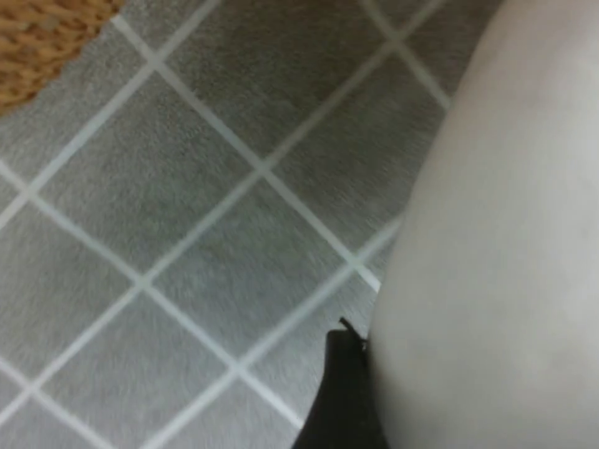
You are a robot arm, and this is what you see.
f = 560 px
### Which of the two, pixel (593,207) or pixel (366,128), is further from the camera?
pixel (366,128)

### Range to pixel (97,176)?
5.7 in

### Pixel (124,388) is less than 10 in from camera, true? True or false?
true

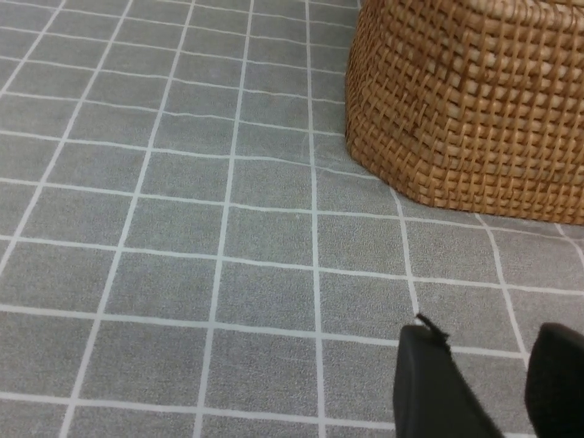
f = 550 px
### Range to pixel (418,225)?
11.8 in

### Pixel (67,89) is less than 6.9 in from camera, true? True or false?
false

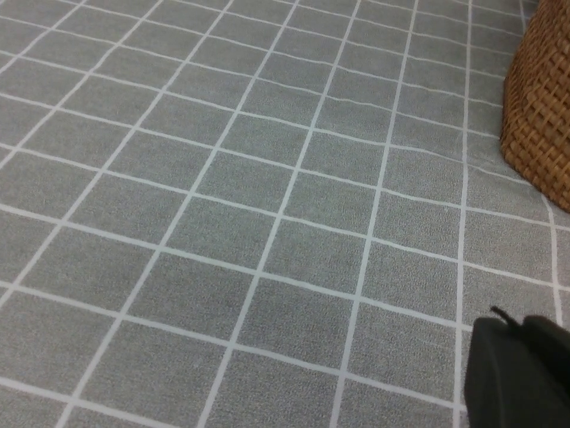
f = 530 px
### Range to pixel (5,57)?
13.3 in

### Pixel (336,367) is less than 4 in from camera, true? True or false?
false

